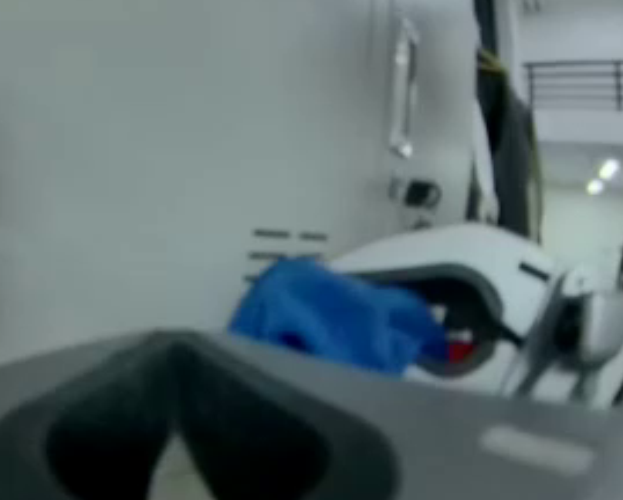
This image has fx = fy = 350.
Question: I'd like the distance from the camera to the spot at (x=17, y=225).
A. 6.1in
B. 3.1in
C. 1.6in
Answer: B. 3.1in

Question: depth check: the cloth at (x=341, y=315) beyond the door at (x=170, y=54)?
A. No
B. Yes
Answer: B. Yes

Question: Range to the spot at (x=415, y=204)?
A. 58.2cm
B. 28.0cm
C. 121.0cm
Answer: B. 28.0cm

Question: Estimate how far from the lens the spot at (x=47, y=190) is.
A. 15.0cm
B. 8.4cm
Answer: B. 8.4cm

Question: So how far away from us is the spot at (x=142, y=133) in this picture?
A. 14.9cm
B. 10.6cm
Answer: B. 10.6cm

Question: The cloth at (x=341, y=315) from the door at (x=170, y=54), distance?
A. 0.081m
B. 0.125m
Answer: B. 0.125m

